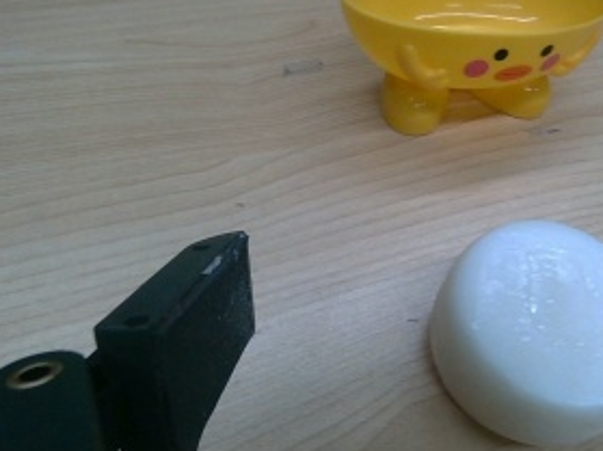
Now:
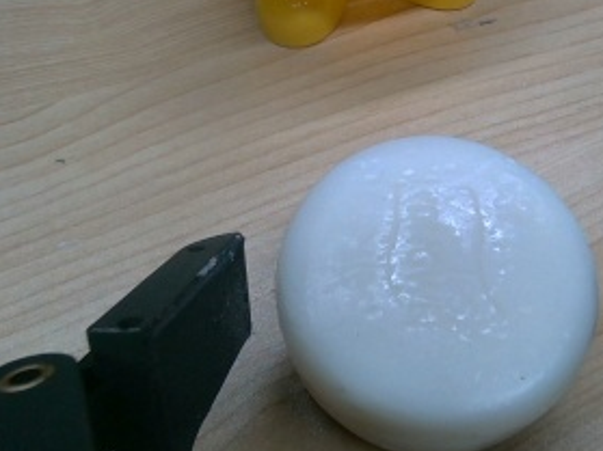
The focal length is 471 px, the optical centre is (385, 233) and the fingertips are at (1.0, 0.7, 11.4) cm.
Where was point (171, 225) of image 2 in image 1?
[330, 262]
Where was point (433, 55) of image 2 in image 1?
[514, 152]
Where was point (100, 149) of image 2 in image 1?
[269, 199]
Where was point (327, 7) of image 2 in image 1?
[437, 108]
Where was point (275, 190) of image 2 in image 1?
[404, 245]
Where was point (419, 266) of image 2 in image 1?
[549, 308]
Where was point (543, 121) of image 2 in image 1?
[599, 213]
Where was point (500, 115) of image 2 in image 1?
[567, 204]
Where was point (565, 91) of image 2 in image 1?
out of view
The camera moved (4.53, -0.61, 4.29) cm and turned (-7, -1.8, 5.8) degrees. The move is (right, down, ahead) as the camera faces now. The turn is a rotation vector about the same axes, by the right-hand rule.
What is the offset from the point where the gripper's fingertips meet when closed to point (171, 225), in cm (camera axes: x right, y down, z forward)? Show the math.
Match in image 1: (330, 262)
Lens distortion: small
With the camera's turn undone = (330, 262) rotated by (7, 1.8, -5.8) degrees = (345, 209)
Disparity in x = 345 - 171 = 174 px
Pixels from centre = 345 - 385 = -40 px
Depth = (focal length * move right - pixels from centre * move ahead) / disparity = (471 * 4.53 - (-40) * 4.29) / 174 = (2133.63 - (-171.6)) / 174 = 2305.23 / 174 = 13.2 cm
Right of the camera = (x - centre x) * depth / focal length = (171 - 385) * 13.2 / 471 = -6.0 cm
Down from the camera = (y - centre y) * depth / focal length = (225 - 233) * 13.2 / 471 = -0.2 cm
From the fingertips = (right, down, depth) - fingertips = (-6.0, -0.2, 13.2) - (1.0, 0.7, 11.4) = (-7.0, -0.9, 1.8) cm
Would the fingertips close on that exact spot? no
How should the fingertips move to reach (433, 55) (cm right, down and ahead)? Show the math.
Match in image 1: (514, 152)
Lens distortion: small
With the camera's turn undone = (514, 152) rotated by (7, 1.8, -5.8) degrees = (522, 76)
Disparity in x = 522 - 433 = 89 px
Pixels from centre = 522 - 385 = 137 px
Depth = (focal length * move right - pixels from centre * move ahead) / disparity = (471 * 4.53 - 137 * 4.29) / 89 = (2133.63 - 587.73) / 89 = 1545.9 / 89 = 17.4 cm
Right of the camera = (x - centre x) * depth / focal length = (433 - 385) * 17.4 / 471 = 1.8 cm
Down from the camera = (y - centre y) * depth / focal length = (55 - 233) * 17.4 / 471 = -6.6 cm
From the fingertips = (right, down, depth) - fingertips = (1.8, -6.6, 17.4) - (1.0, 0.7, 11.4) = (0.8, -7.3, 6.0) cm
Would the fingertips close on that exact spot? no
